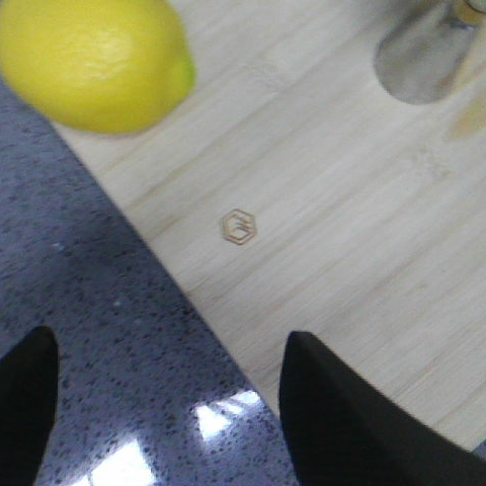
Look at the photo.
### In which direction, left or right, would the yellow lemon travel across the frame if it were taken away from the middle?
Left.

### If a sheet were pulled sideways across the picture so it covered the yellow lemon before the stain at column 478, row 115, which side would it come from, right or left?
Left.

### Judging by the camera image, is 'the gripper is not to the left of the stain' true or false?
False.

